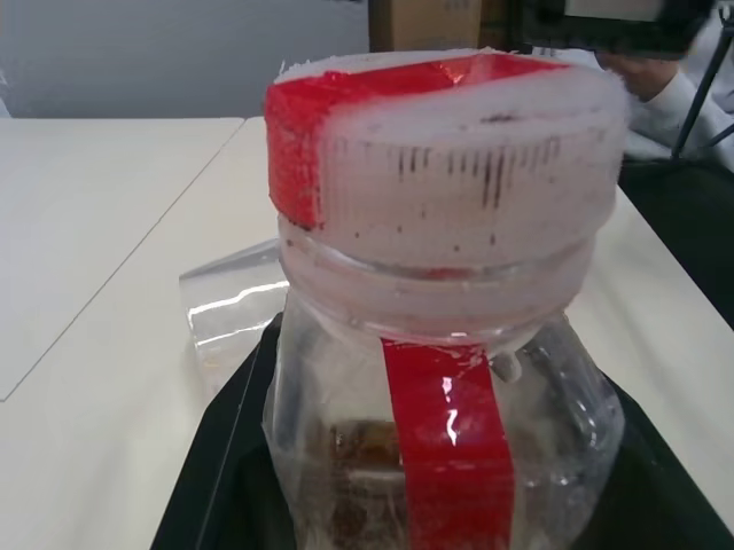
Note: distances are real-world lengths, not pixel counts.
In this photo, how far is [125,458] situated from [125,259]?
6.81 inches

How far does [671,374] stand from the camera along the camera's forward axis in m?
0.233

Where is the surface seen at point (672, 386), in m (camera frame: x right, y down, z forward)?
(0.157, 0.056, 0.226)

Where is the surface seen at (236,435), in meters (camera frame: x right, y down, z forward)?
(-0.018, 0.022, 0.062)

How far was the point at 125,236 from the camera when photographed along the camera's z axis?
0.354 meters

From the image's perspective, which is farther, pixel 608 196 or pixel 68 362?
pixel 68 362

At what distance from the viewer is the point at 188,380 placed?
0.236 m

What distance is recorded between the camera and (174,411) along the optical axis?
0.221 m

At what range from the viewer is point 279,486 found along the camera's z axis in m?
0.063

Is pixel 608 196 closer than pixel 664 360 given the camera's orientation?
Yes

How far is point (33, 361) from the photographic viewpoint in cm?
25.3

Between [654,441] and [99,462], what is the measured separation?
0.732ft

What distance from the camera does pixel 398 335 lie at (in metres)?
0.062

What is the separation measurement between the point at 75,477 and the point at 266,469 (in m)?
0.190

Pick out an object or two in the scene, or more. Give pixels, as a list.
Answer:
- bottle (442, 344)

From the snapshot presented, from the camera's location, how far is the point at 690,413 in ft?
0.703
